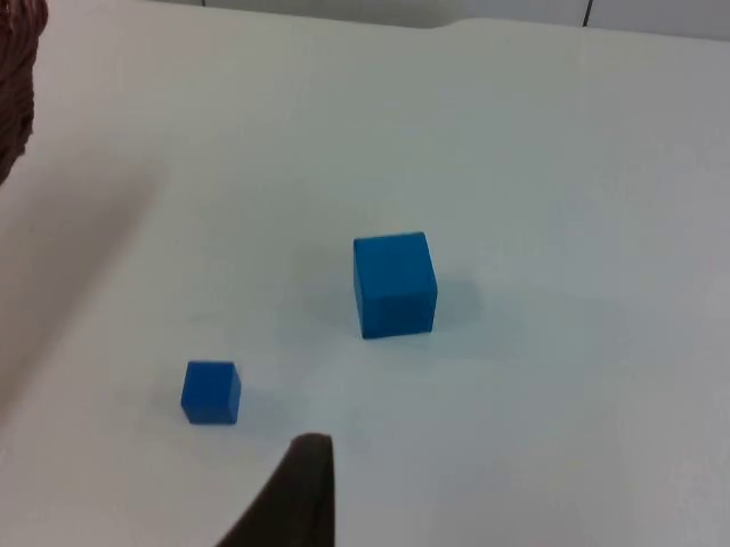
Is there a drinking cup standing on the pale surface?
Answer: No, there is no cup on it.
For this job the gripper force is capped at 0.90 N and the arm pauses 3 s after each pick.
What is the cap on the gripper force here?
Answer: 0.90 N
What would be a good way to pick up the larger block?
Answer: Grip two opposite sides squarely
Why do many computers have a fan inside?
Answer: The fan moves air to carry heat away from the components.
what is distance between the small cube at (211, 393) and the bigger cube at (396, 286)
Reply in plain English.
Answer: Straight-line distance, the small cube at (211, 393) to the bigger cube at (396, 286): 13.1 cm.
What's the z-distance of the surface at (250, 424) from the camera? Answer in a sentence.
Answer: The picture puts the surface at (250, 424) at a depth of 44.0 cm.
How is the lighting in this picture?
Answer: Fairly even, with soft shadows
